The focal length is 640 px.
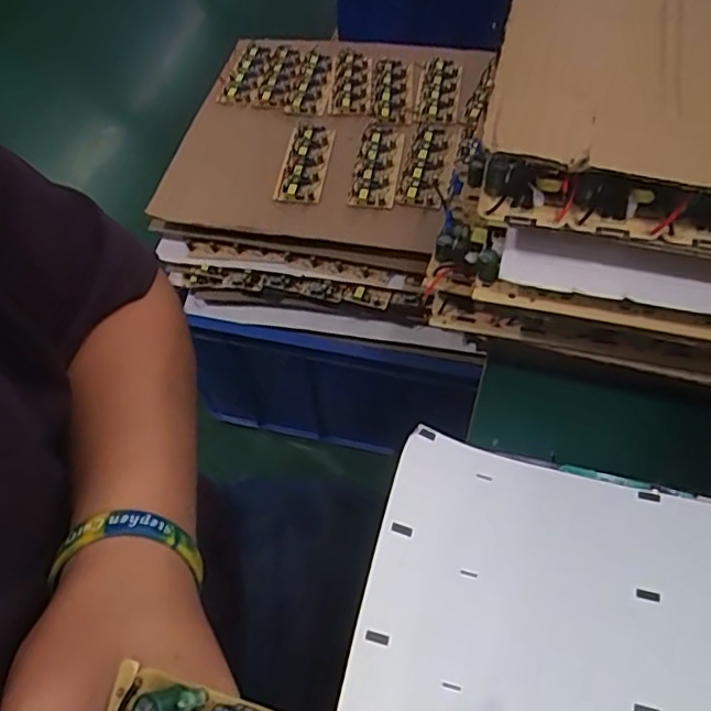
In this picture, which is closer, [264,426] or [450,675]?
[450,675]

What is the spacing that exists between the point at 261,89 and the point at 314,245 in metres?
0.30

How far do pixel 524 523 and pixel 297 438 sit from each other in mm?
966

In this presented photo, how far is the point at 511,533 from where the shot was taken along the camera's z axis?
9.24 inches

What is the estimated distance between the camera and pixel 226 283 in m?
0.87

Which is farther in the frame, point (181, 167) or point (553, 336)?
point (181, 167)

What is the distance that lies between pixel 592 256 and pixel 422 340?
0.60 meters

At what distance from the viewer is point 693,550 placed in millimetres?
230

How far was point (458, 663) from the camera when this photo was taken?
21.2 cm

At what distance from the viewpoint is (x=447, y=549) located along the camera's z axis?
0.750ft

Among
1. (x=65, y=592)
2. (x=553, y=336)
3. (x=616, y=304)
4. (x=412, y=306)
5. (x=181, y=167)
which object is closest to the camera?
(x=65, y=592)

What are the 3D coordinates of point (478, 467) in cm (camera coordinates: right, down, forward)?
(4.7, 4.3, 24.4)

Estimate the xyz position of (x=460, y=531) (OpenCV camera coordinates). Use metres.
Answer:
(0.038, 0.064, 0.232)

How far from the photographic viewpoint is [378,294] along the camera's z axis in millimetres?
822

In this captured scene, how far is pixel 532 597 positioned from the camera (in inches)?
8.85

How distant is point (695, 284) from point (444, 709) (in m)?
0.19

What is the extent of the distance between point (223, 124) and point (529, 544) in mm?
899

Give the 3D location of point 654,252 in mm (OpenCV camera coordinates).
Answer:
(116, -40, 246)

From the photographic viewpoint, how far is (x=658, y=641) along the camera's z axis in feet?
0.71

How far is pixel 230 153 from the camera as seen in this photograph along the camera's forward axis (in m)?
1.00

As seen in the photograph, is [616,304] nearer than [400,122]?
Yes

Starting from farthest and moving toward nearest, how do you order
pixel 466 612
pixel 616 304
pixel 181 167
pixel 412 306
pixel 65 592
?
1. pixel 181 167
2. pixel 412 306
3. pixel 616 304
4. pixel 466 612
5. pixel 65 592

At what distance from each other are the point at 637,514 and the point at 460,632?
8.0 cm
